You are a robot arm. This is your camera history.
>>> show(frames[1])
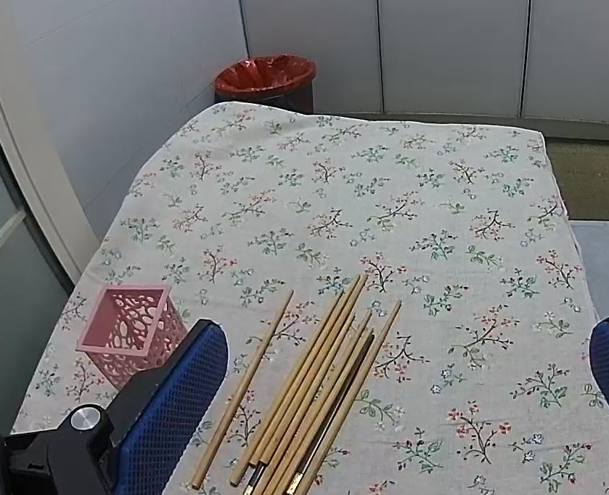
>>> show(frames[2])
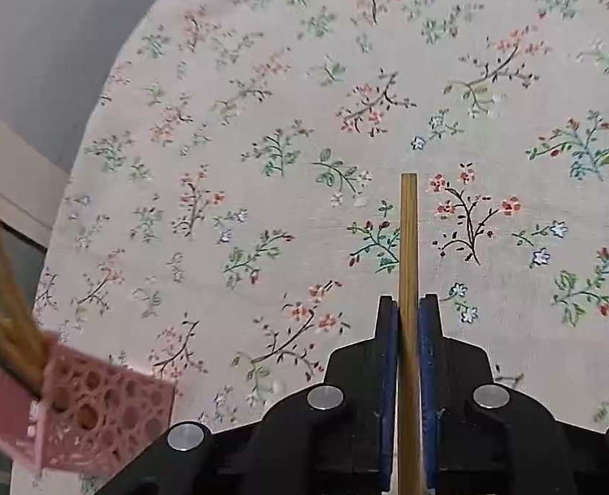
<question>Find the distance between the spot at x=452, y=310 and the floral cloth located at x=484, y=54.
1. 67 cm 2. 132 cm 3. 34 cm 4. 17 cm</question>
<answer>4.</answer>
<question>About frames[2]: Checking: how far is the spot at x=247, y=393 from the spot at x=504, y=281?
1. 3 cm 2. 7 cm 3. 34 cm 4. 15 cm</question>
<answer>4.</answer>
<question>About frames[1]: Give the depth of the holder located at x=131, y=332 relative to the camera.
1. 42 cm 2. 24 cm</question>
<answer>1.</answer>
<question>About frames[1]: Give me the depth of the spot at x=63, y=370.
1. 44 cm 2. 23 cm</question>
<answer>1.</answer>
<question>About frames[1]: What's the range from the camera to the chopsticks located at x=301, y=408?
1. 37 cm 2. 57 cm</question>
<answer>1.</answer>
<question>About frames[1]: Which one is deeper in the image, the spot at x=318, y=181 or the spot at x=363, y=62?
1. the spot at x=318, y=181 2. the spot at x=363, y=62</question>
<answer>2.</answer>
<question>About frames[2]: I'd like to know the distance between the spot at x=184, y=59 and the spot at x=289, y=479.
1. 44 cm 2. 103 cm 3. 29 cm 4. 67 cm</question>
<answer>1.</answer>
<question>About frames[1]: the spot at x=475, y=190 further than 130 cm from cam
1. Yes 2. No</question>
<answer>2.</answer>
